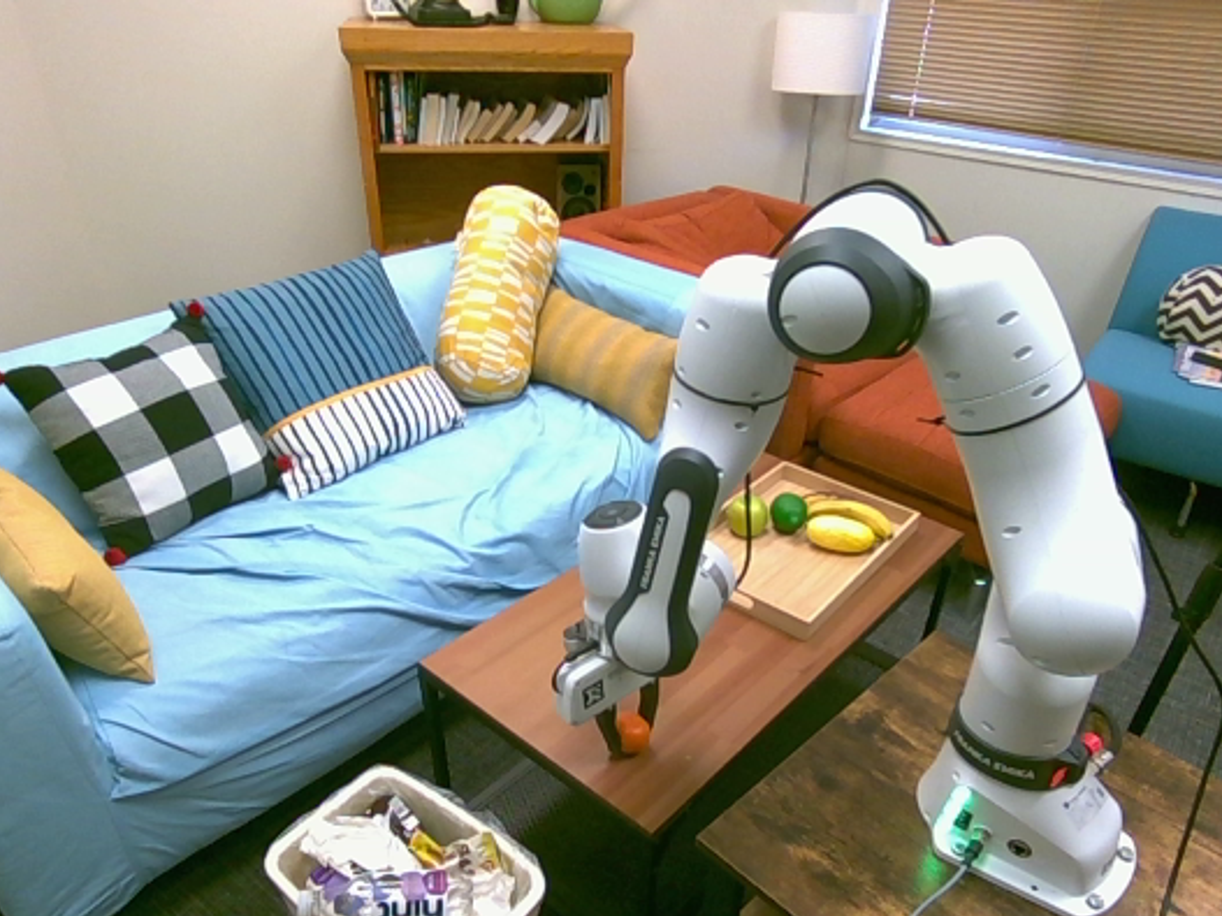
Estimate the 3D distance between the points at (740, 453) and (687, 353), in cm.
10.6
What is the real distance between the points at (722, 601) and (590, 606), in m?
0.162
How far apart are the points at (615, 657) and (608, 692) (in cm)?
5.6
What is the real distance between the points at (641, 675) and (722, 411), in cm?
40.5
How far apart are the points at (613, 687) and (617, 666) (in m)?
0.027
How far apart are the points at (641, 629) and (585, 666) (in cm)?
16.3
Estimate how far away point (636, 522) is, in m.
1.000
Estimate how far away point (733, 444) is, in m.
0.856
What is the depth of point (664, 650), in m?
0.931
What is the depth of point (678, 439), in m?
0.872
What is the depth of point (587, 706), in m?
1.091
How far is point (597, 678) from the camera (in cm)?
108.4
